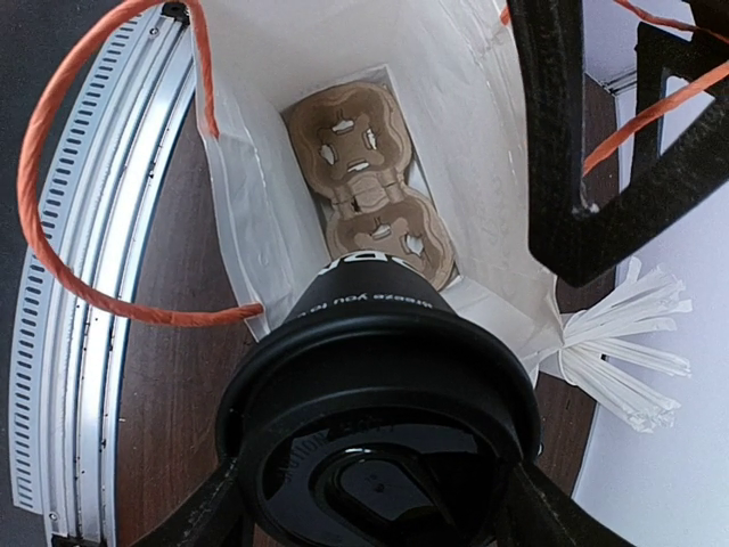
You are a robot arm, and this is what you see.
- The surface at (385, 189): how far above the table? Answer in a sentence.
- Relative to the table, the height of the surface at (385, 189) is 6.2 centimetres.
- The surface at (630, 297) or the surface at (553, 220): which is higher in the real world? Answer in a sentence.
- The one that's higher is the surface at (553, 220).
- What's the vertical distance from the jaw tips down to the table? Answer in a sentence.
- To bring its tips level with the table, the hand must descend 30.1 centimetres.
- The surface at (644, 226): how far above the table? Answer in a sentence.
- Measured up from the table, the surface at (644, 226) is at 35.4 centimetres.
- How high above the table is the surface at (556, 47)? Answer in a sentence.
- The surface at (556, 47) is 35.0 centimetres above the table.
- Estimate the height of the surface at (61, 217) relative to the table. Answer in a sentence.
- Relative to the table, the height of the surface at (61, 217) is 0.0 centimetres.
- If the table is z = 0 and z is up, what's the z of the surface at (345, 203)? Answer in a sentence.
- Relative to the table, the height of the surface at (345, 203) is 4.5 centimetres.
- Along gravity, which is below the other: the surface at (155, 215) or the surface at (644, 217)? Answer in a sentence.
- The one that's lower is the surface at (155, 215).
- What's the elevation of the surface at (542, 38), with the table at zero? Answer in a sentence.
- Relative to the table, the height of the surface at (542, 38) is 34.9 centimetres.
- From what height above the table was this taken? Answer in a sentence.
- The lens's height over the table is 38.7 centimetres.
